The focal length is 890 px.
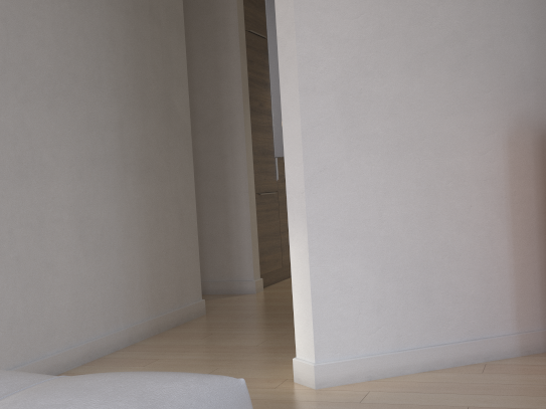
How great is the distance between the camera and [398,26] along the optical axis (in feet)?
12.1

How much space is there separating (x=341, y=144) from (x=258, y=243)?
11.1 feet

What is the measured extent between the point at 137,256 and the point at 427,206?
180cm

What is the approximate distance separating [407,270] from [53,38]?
6.39 feet

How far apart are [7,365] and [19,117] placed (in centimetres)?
108

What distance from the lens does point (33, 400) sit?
62.5 inches

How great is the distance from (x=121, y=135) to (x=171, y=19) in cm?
108

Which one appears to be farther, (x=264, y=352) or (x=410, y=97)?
(x=264, y=352)

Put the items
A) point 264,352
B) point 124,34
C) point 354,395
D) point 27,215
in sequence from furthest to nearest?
point 124,34 > point 264,352 > point 27,215 > point 354,395

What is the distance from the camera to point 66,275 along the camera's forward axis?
13.6 feet

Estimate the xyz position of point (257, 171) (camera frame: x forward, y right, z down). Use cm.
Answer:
(696, -12, -26)

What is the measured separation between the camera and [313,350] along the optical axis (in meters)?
3.49

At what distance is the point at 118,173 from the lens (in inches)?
185

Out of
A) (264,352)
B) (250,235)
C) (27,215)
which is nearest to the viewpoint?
(27,215)

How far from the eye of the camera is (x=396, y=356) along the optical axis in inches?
144

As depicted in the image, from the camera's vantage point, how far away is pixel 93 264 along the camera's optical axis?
4.38m

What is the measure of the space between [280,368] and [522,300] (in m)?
1.08

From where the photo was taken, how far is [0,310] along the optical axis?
11.8 feet

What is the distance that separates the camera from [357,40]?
3590 millimetres

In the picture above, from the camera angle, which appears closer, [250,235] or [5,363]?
[5,363]

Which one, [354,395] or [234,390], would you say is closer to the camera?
[234,390]

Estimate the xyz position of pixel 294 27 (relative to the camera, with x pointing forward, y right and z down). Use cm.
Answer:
(347, 8, -68)

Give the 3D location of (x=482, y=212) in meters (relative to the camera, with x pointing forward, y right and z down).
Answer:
(3.86, 0.87, 0.04)
